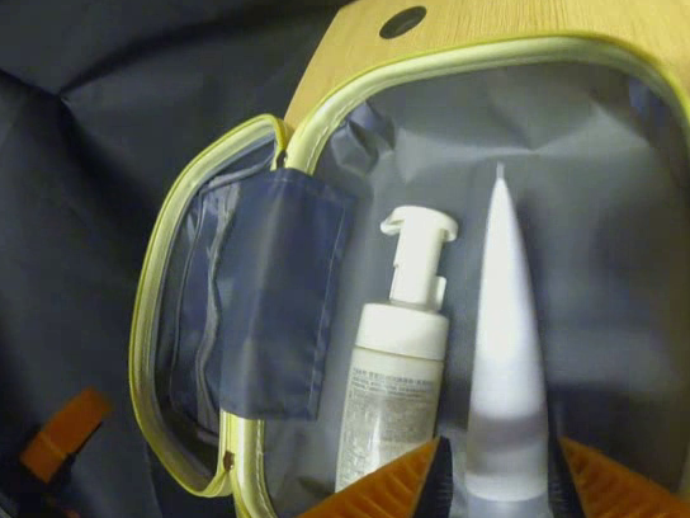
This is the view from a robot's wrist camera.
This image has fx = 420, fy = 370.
Question: How far does the camera sit from the white tube located at column 502, row 310? A rough figure will do.
Answer: 14 cm

Question: Identify the one closer to the camera: the surface at column 619, row 240 or the surface at column 335, row 45.
Answer: the surface at column 619, row 240

Question: What distance separates the white tube located at column 502, row 310 from the surface at column 416, row 4? A rough figure will do.
Answer: 46 cm

Question: What's the z-distance of the surface at column 514, row 304 from the camera? A rough figure will do.
Answer: 14 cm

Question: Please compute the straight-line distance between the surface at column 492, row 356 and the surface at column 619, row 240. A rough figure will do.
Answer: 8 cm

Question: Of the surface at column 416, row 4 and the surface at column 492, row 356, which lies nearer to the camera?
Answer: the surface at column 492, row 356

Question: Is the surface at column 149, row 269 less than 20 cm out from the lens? Yes or no?
Answer: no

Question: Could you check if the surface at column 166, row 182 is closer to the camera than 100 cm? Yes or no?
Answer: yes

